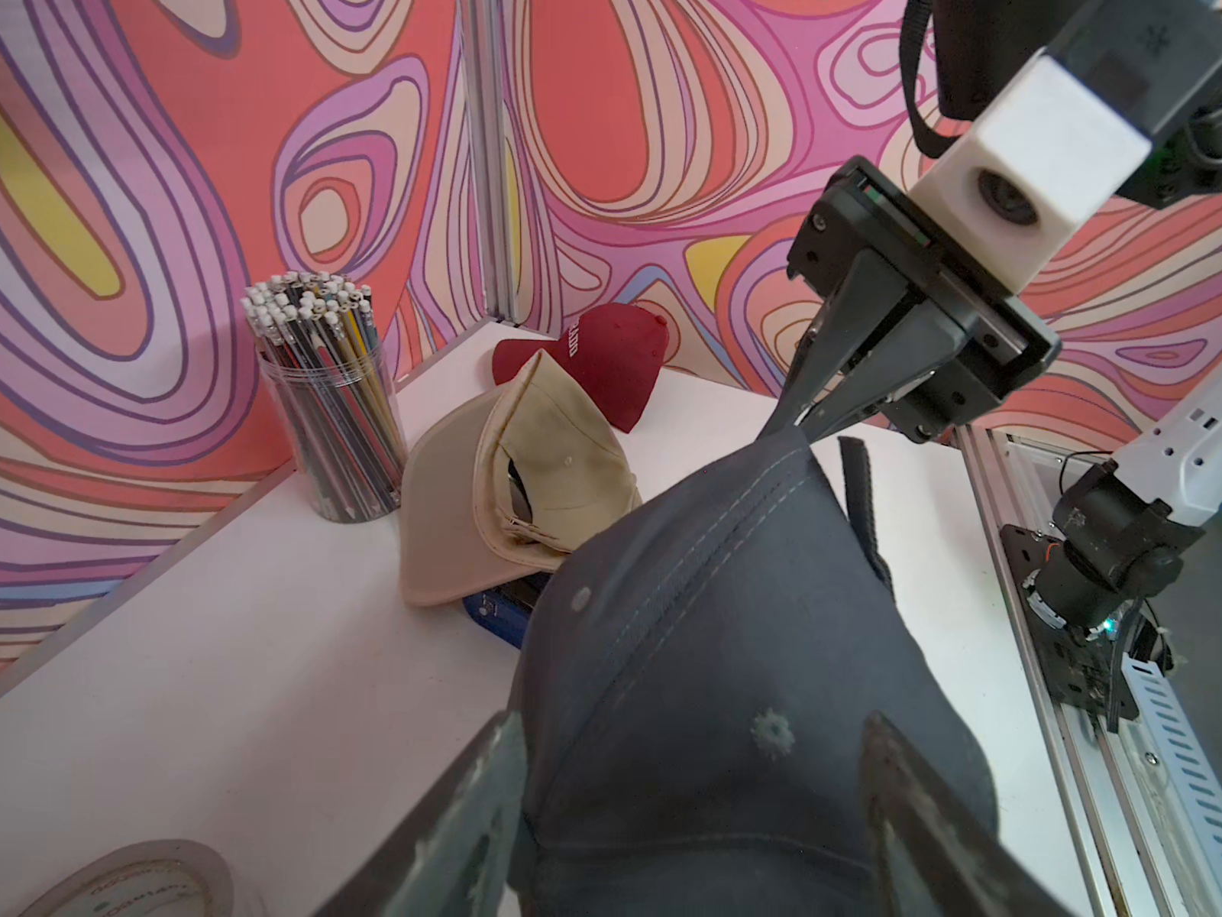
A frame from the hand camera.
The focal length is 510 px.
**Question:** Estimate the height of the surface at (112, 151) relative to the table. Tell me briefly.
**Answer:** Measured up from the table, the surface at (112, 151) is at 10.2 inches.

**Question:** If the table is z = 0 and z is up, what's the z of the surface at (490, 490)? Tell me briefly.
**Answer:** Relative to the table, the height of the surface at (490, 490) is 2.2 inches.

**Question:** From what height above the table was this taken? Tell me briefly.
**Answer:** The camera is 14.7 inches above the table.

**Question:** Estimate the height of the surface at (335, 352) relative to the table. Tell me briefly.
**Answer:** Relative to the table, the height of the surface at (335, 352) is 6.5 inches.

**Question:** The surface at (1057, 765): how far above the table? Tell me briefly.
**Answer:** Measured up from the table, the surface at (1057, 765) is at 0.0 inches.

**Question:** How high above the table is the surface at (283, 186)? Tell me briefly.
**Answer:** The surface at (283, 186) is 8.6 inches above the table.

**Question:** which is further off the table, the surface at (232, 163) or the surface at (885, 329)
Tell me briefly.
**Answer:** The one that's higher is the surface at (885, 329).

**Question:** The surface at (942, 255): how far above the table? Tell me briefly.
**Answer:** The surface at (942, 255) is 12.7 inches above the table.

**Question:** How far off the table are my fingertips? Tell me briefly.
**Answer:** The tool tip's height over the table is 10.9 inches.

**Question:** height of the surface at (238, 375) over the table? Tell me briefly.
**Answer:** The surface at (238, 375) is 3.4 inches above the table.

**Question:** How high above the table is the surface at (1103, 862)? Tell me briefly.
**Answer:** Relative to the table, the height of the surface at (1103, 862) is 0.0 inches.

